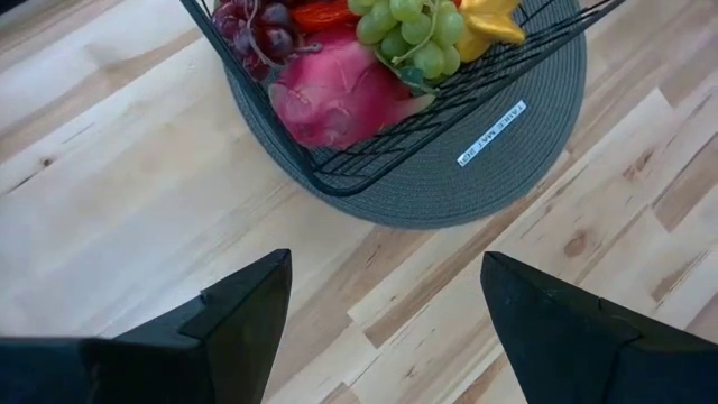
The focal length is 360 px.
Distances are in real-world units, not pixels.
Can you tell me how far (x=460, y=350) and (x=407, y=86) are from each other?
24.6 centimetres

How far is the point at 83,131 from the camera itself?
0.293 meters

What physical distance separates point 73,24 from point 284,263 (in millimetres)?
338

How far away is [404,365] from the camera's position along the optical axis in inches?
13.14

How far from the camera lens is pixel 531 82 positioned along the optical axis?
0.377 meters

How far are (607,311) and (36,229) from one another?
0.371 meters

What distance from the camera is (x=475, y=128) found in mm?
361

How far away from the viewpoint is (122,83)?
0.301m

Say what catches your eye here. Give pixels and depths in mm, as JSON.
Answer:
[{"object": "grey round mat", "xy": [449, 185], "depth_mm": 352}, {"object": "pink dragon fruit", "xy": [338, 94], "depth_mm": 245}]

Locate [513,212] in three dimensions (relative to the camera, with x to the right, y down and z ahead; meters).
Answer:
(0.153, 0.007, 0.365)

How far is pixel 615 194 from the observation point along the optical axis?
390mm

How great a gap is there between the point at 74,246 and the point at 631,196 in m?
0.536

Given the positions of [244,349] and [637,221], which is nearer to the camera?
[244,349]

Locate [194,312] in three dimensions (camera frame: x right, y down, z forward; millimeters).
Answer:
(-31, 20, 66)

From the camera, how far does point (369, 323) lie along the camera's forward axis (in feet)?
1.083

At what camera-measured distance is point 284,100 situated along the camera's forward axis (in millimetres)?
251

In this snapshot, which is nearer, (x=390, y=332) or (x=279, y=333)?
(x=279, y=333)

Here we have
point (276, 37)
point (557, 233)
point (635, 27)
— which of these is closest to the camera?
point (276, 37)
